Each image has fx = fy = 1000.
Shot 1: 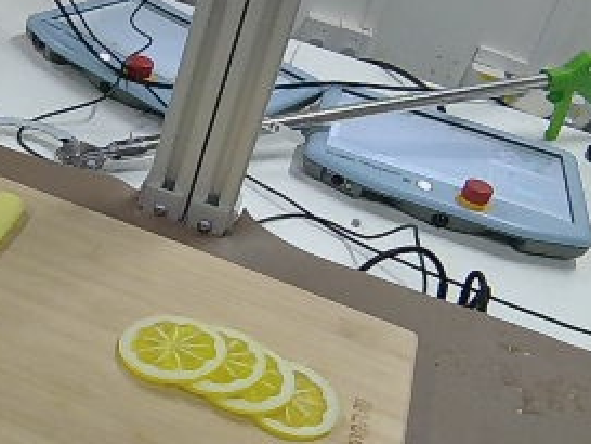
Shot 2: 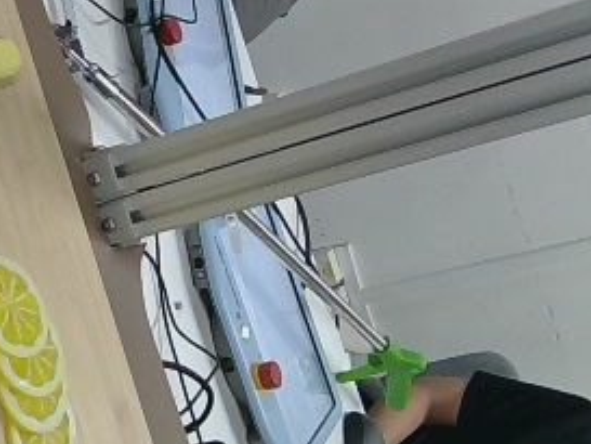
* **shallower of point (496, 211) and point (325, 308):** Point (325, 308)
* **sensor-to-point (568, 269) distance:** 100.2 in
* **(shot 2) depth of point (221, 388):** 40.1 in
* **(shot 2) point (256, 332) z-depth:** 42.2 in
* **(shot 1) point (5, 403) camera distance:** 19.1 in
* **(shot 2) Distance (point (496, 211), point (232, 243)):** 62.5 in
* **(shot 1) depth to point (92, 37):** 43.3 in
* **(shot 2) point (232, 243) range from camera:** 42.3 in
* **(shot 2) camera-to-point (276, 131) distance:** 24.4 in
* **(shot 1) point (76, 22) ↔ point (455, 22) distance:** 63.7 in
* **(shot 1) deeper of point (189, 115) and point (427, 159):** Point (427, 159)
